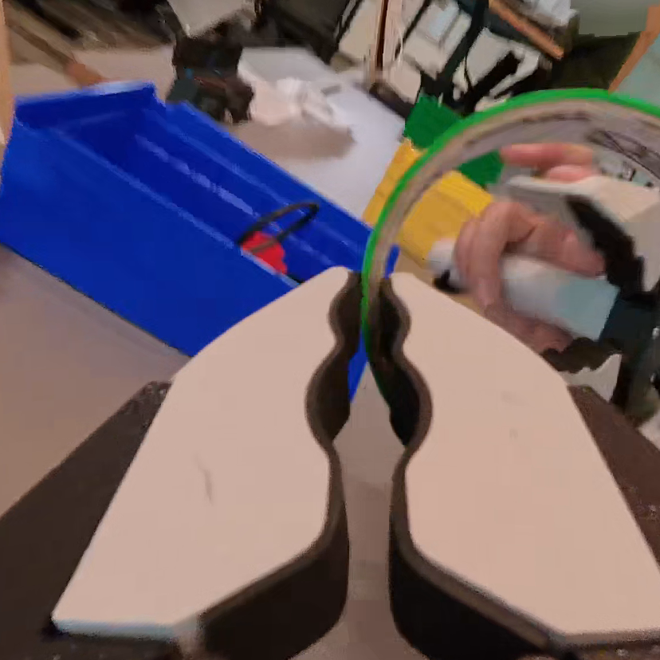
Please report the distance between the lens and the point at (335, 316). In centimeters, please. Looks like 11.0 cm.
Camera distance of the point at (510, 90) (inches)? I'd say 125.3 in.
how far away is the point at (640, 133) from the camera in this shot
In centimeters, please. Estimated at 13.0 cm.
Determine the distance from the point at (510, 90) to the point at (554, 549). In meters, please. That's roughly 3.472 m.
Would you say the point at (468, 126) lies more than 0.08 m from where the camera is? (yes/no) yes
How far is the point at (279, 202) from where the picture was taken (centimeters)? It's about 62.2 cm away.
